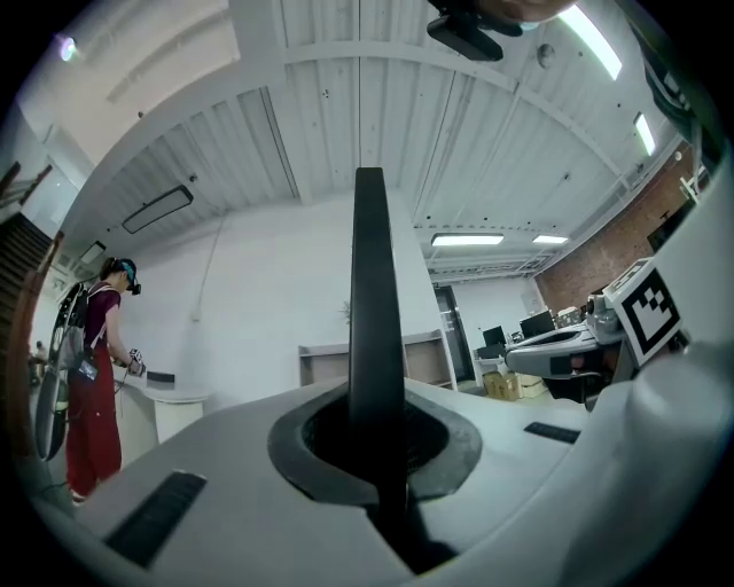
From the camera, how far is point (242, 396)? Roughly is fine. -> Roughly 1.0 metres.
How far is it from point (449, 263) over to point (358, 162)? Roughly is fine. -> Roughly 2.8 metres.
Quick one: depth of point (278, 360)? Roughly is fine. -> Roughly 1.1 metres.
